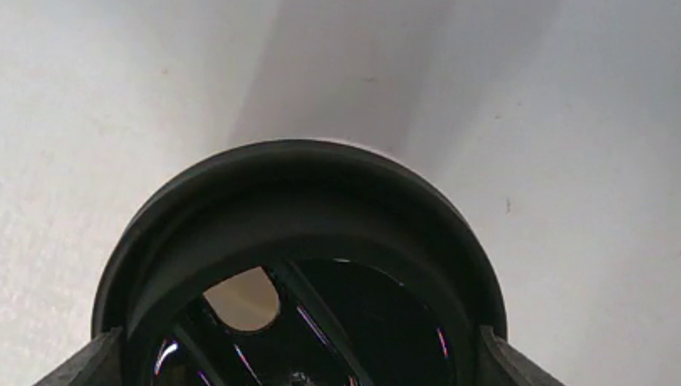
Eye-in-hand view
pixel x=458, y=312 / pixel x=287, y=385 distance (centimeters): 4
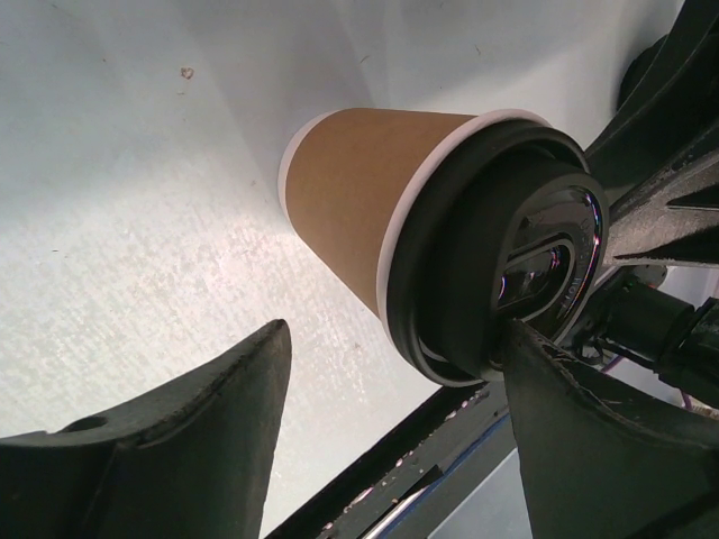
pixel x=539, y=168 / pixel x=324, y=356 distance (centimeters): 17
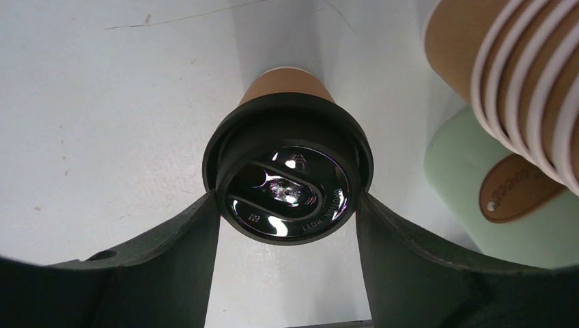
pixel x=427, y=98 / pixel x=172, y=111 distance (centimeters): 20
